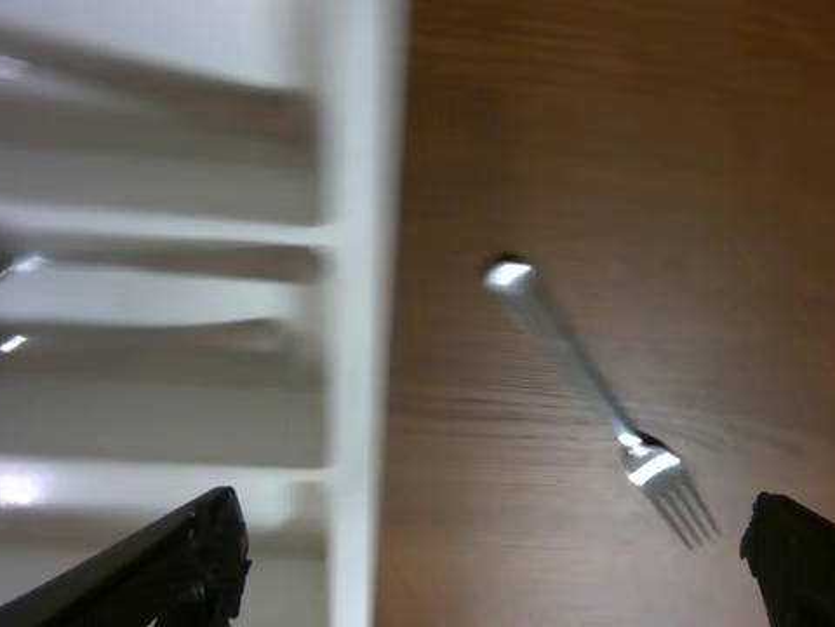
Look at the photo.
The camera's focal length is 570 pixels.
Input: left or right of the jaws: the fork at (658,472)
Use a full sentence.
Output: The side of the gripper that the fork is on is the right.
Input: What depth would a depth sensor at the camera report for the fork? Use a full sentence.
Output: In this image, the depth of the fork is roughly 30.6 cm.
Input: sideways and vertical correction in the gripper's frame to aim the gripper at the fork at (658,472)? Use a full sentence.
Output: The in-plane displacement from the gripper axis to the fork at (658,472) amounts to 8.7 cm right and 13.5 cm down.
